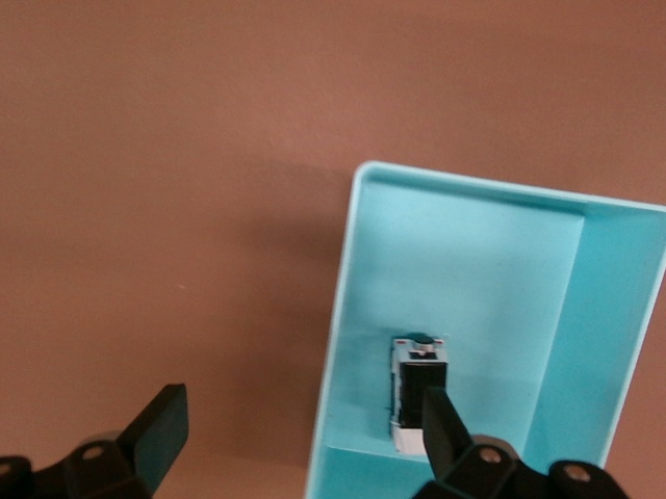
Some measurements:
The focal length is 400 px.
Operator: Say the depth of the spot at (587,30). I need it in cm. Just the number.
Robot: 36.5
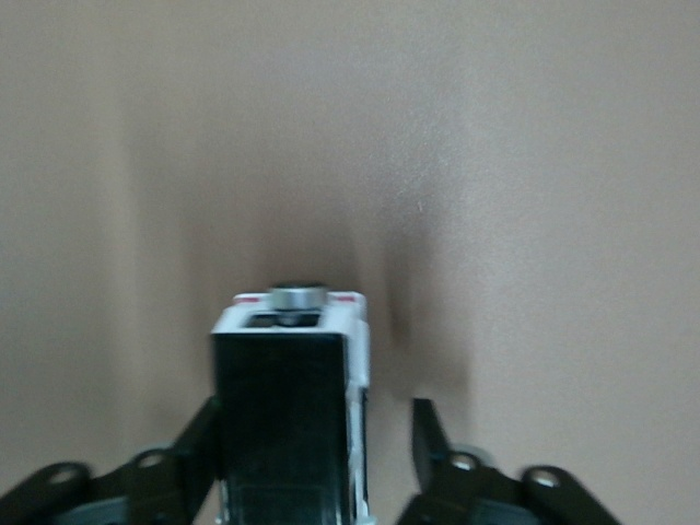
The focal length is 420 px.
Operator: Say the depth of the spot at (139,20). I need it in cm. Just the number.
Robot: 16.7
